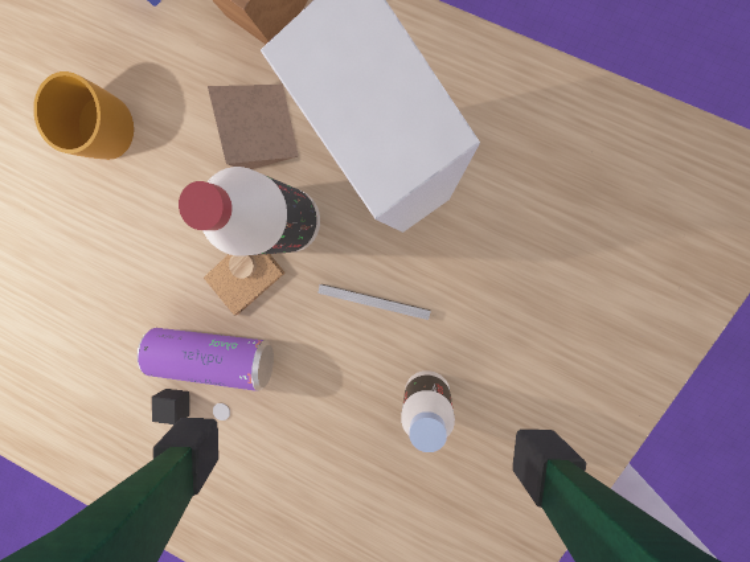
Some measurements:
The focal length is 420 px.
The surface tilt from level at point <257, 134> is 36 degrees.
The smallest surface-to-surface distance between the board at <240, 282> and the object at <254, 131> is 6.4 cm.
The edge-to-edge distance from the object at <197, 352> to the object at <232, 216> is 9.2 cm.
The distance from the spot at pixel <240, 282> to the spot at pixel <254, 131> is 14.9 cm.
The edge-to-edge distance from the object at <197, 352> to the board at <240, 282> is 2.2 cm.
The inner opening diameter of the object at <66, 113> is 6.6 cm.
